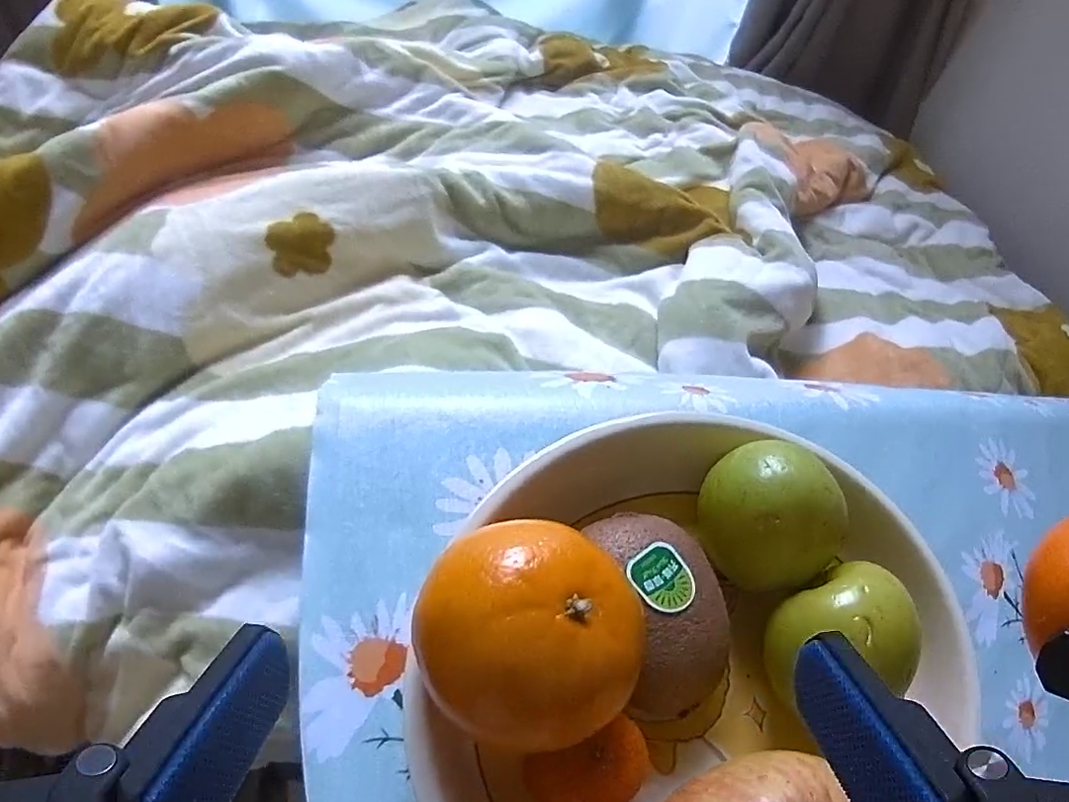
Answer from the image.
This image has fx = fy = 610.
In this picture, how far from the camera is the green apple at x=858, y=601? In inches, please.
Answer: The camera is 6 inches from the green apple at x=858, y=601.
How wide is the orange at x=524, y=619, so I know how far to open the claw? In inches, please.
Answer: It measures about 2 inches.
How far would I have to move to get from the green apple at x=858, y=601 to the orange at x=524, y=619 in a straight line? In inches, please.
Answer: Close to 4 inches.
